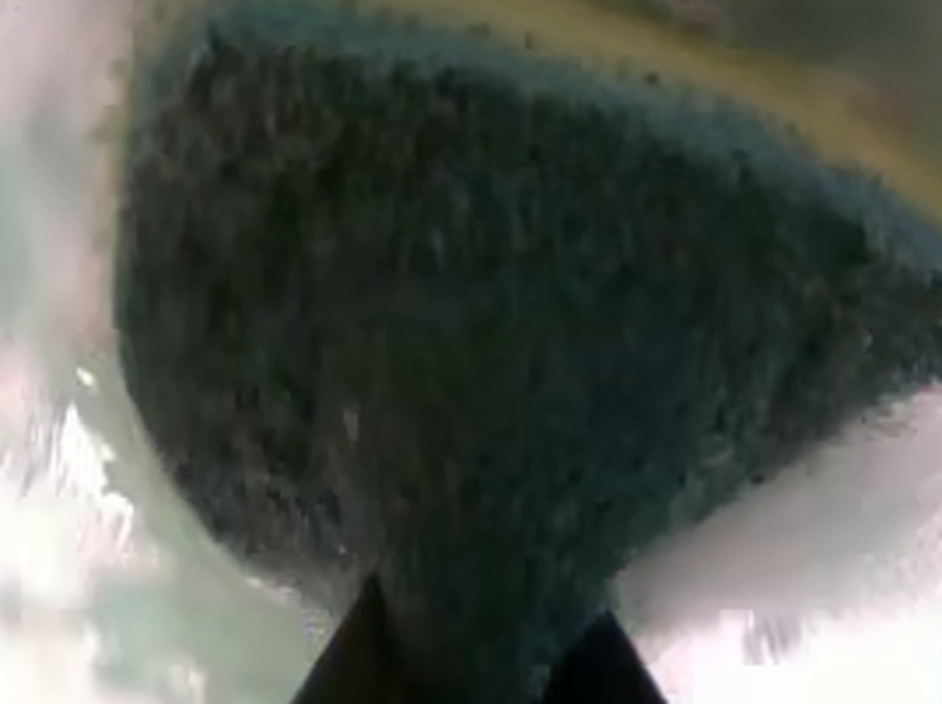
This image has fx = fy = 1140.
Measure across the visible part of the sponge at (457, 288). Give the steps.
Actual size ≈ 5.2 cm
Edges: (196, 511), (734, 52)
Size in the image = √((734 − 196)² + (511 − 52)²) = 707 px
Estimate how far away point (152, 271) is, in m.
0.081
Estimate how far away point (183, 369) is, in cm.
8.2
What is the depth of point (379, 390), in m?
0.074
